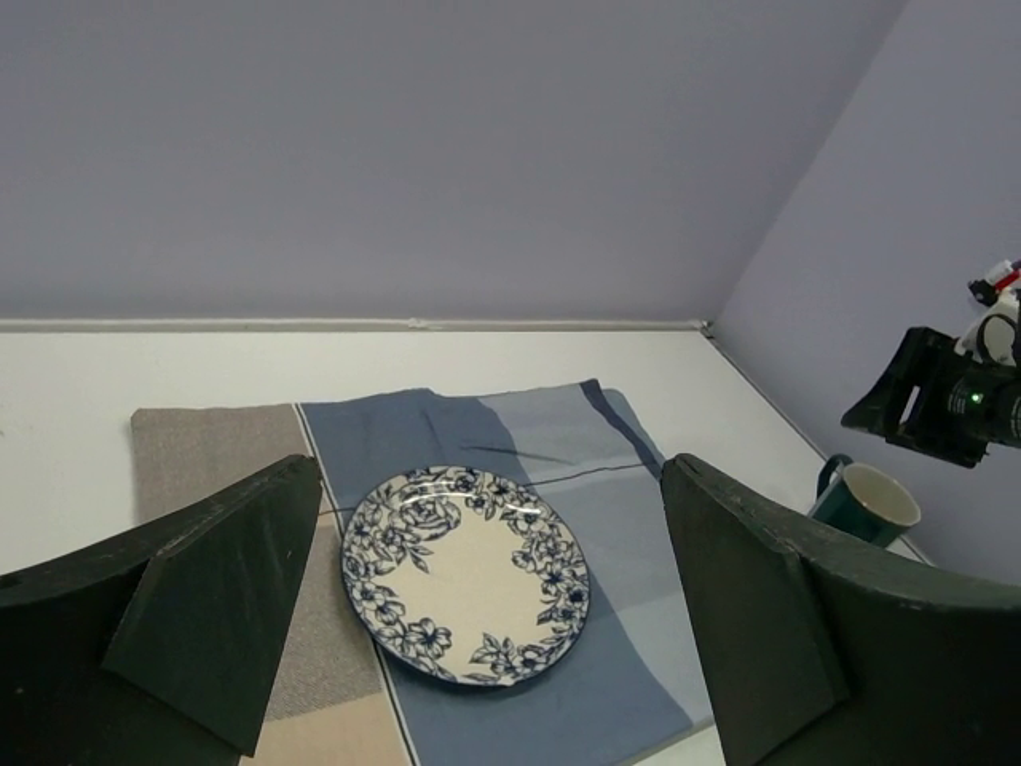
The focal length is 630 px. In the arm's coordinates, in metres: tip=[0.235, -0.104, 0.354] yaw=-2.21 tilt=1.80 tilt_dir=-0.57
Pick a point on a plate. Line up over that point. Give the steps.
Plate: at (466, 573)
Going straight down, the gripper lands: below the image
Error right in the image ≈ 0.067 m
Error up in the image ≈ 0.220 m
Image right, in the arm's axes = (cos(yaw), sin(yaw)) = (cos(-2.21), sin(-2.21)) = (-0.597, -0.803)
Image up, in the arm's axes = (-sin(yaw), cos(yaw)) = (0.803, -0.597)
Move = error right × image right + error up × image up = 0.067 × (-0.597, -0.803) + 0.220 × (0.803, -0.597) = (0.137, -0.185) m
Target = tip + move = (0.235, -0.104) + (0.137, -0.185) = (0.372, -0.289) m
Length of the move = √(0.137² + (-0.185)²) = 0.230 m
Already lined up (within 0.02 m)? 0.230 ≥ 0.02, so no
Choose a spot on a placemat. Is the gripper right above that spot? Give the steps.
Placemat: at (626, 693)
Going straight down, the gripper lands: below the image
Error right in the image ≈ 0.205 m
Error up in the image ≈ 0.137 m
Image right, in the arm's axes = (cos(yaw), sin(yaw)) = (cos(-2.21), sin(-2.21)) = (-0.597, -0.803)
Image up, in the arm's axes = (-sin(yaw), cos(yaw)) = (0.803, -0.597)
Move = error right × image right + error up × image up = 0.205 × (-0.597, -0.803) + 0.137 × (0.803, -0.597) = (-0.012, -0.246) m
Target = tip + move = (0.235, -0.104) + (-0.012, -0.246) = (0.223, -0.350) m
Length of the move = √((-0.012)² + (-0.246)²) = 0.246 m
Lined up (within 0.02 m)? 0.246 ≥ 0.02, so no
